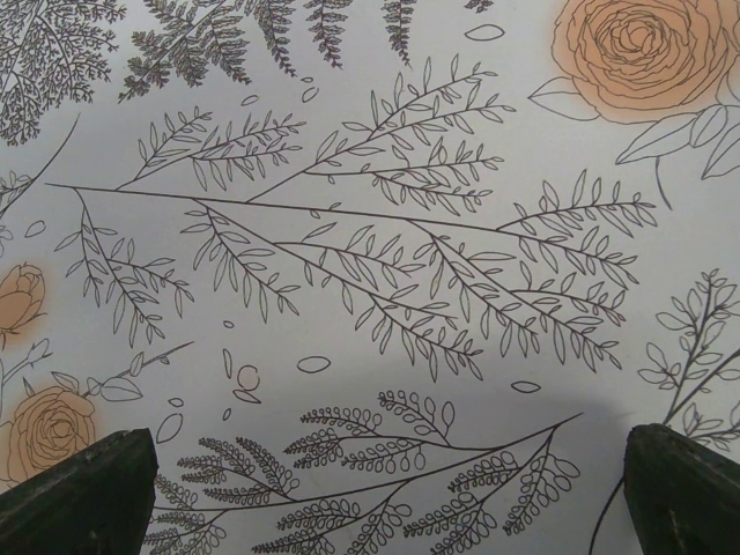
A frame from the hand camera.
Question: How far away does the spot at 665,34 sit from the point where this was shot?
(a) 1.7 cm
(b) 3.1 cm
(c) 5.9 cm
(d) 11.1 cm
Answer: d

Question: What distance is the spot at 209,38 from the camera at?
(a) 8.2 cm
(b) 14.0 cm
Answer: b

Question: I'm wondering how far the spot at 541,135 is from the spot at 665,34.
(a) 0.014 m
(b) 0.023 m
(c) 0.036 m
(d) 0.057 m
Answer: c

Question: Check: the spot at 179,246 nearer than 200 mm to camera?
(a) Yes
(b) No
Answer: a

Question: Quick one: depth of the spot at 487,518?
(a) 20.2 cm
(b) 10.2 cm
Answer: b

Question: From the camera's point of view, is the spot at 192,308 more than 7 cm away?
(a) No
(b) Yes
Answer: b

